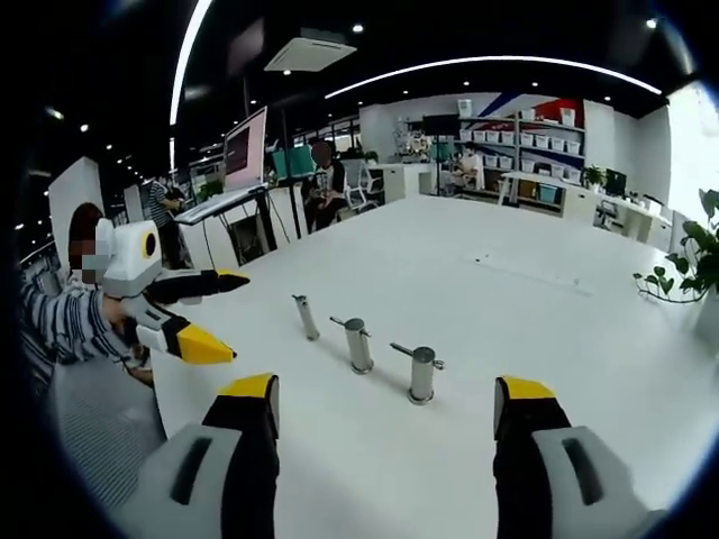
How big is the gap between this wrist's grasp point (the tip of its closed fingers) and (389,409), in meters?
0.106

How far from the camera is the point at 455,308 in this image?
336mm

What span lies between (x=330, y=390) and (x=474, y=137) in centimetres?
572.8

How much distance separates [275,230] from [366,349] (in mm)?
2011

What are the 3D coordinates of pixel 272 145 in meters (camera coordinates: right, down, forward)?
(-0.892, -1.136, 1.731)

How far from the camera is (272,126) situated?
1535 millimetres

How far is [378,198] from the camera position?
3650 mm

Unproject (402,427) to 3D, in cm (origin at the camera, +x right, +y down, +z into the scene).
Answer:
(2.6, 14.0, 18.5)

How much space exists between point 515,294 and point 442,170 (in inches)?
165.21

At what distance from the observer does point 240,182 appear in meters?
0.649

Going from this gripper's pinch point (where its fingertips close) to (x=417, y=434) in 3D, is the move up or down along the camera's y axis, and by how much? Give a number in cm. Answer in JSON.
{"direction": "down", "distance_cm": 8.2}

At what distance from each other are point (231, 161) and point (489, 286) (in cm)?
88.1

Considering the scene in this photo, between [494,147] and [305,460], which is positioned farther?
[494,147]

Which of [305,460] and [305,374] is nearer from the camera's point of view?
[305,460]

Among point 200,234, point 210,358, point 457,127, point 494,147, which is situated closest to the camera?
point 210,358

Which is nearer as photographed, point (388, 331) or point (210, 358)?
point (210, 358)

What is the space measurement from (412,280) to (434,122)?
13.376 ft

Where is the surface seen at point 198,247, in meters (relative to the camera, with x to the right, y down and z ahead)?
(-1.409, -0.216, 1.519)

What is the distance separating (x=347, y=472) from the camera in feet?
0.481

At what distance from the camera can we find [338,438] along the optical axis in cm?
17.8

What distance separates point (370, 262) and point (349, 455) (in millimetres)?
380

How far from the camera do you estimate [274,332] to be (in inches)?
12.44

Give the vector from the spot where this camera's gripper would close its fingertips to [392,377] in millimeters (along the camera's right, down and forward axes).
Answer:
(16, 50, 114)

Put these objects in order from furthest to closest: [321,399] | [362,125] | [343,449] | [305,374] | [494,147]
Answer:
[362,125] > [494,147] > [305,374] > [321,399] > [343,449]

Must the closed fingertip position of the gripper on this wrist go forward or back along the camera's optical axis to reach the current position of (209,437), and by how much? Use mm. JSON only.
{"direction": "back", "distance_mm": 76}

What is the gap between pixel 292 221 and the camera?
2034 mm

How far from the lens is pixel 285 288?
425 mm
